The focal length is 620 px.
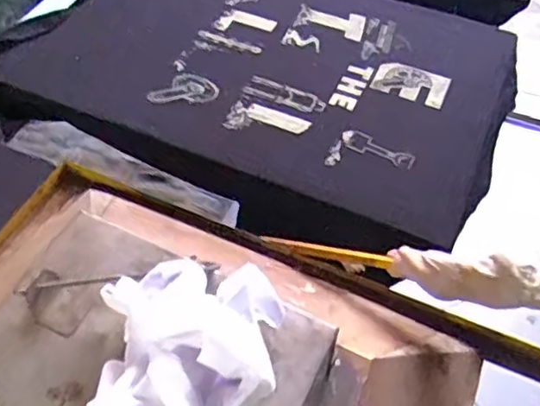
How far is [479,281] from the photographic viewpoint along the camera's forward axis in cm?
48.0

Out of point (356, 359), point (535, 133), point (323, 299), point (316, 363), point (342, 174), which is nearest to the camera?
point (316, 363)

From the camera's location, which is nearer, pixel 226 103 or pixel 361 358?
pixel 361 358

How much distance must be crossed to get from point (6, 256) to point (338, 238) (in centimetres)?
36.8

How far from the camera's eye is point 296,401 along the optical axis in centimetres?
37.6

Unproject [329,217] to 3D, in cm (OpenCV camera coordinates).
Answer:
(7.0, 1.6, 73.0)

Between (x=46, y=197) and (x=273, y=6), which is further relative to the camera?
(x=273, y=6)

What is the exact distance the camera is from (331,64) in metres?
0.80

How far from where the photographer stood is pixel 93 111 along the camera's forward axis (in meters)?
0.77

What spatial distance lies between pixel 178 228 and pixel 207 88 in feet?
0.84

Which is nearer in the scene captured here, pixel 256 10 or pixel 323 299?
pixel 323 299

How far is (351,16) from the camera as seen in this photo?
2.804 feet

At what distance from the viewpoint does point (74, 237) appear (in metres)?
0.45

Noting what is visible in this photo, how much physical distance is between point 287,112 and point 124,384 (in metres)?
0.47

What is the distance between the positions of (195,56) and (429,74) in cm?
30.5

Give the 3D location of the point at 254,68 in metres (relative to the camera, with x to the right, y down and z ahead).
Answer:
(-0.021, -0.176, 0.803)

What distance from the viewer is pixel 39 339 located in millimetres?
401

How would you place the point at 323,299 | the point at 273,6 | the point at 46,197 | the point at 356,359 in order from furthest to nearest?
the point at 273,6 → the point at 46,197 → the point at 323,299 → the point at 356,359

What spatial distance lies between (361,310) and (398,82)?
1.220 ft

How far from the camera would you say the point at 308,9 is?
859 mm

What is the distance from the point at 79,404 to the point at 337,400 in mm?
176

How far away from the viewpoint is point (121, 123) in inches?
29.63

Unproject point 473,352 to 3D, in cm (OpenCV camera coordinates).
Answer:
(16.7, 12.2, 52.1)
